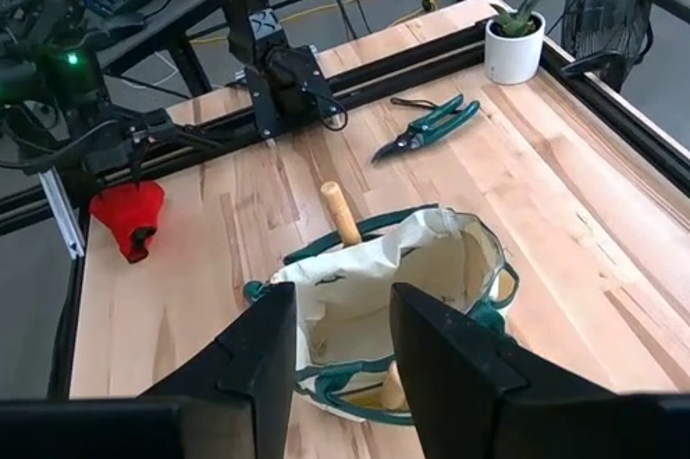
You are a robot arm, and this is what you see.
Operator: Depth to the bag at pixel (440, 253), please. Answer in m. Just the number.
Robot: 0.394
Operator: For alignment with the bag at pixel (440, 253), is a left correction of the hand required? Return a boolean.
Robot: False
